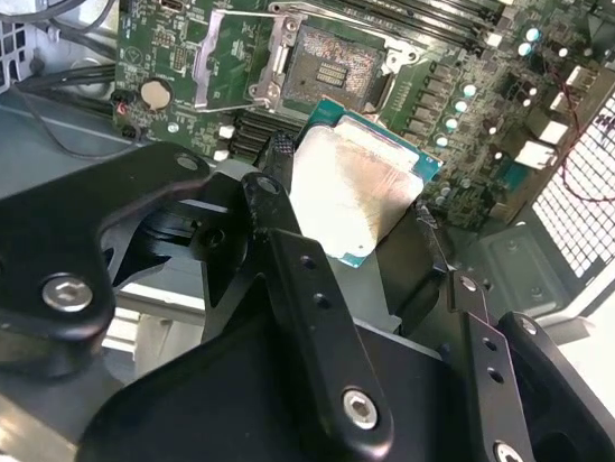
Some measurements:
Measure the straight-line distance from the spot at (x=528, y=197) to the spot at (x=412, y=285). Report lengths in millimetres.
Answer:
237 millimeters
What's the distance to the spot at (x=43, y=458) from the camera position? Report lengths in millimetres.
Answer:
56 millimeters
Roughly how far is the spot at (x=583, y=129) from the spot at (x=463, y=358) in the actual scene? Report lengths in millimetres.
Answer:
262 millimeters
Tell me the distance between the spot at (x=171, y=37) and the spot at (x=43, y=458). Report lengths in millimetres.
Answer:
286 millimeters
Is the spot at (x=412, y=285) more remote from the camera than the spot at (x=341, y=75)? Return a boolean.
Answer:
False
